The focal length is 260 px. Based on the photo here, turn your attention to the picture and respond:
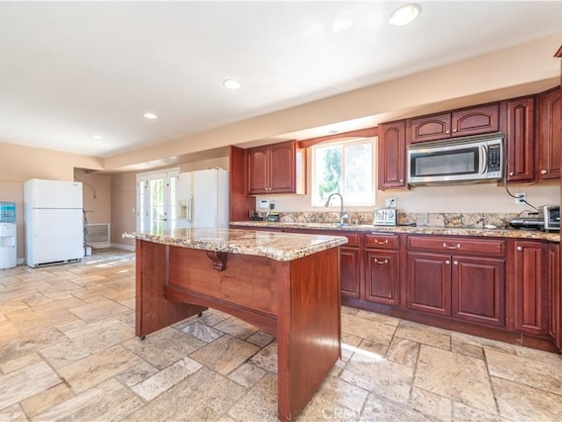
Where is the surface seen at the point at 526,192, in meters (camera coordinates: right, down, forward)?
(2.40, -0.18, 2.59)

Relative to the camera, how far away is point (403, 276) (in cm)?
266

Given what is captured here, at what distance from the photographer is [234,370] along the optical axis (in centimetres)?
180

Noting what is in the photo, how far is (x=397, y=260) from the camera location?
8.85ft

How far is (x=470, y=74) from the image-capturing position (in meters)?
2.32

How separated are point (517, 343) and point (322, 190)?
2.62 m

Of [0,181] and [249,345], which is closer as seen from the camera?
[249,345]

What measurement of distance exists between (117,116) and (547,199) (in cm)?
519

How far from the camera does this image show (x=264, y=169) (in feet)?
13.5

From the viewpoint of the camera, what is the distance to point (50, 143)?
16.6ft

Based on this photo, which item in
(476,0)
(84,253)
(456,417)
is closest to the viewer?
(456,417)

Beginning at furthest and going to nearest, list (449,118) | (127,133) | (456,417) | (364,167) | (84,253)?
1. (84,253)
2. (127,133)
3. (364,167)
4. (449,118)
5. (456,417)

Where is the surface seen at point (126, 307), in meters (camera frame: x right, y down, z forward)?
(-1.79, 1.11, 2.94)

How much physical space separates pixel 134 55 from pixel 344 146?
2.70 meters

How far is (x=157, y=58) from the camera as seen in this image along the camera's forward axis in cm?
231

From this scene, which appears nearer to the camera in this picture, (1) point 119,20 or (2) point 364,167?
(1) point 119,20

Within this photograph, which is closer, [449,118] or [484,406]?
[484,406]

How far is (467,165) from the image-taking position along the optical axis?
256 centimetres

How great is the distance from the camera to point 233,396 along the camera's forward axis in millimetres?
1542

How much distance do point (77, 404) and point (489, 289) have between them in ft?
10.2

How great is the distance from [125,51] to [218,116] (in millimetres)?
1610

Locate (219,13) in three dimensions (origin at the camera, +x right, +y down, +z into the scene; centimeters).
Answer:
(-43, -137, 178)

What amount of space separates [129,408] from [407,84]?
3.35 metres
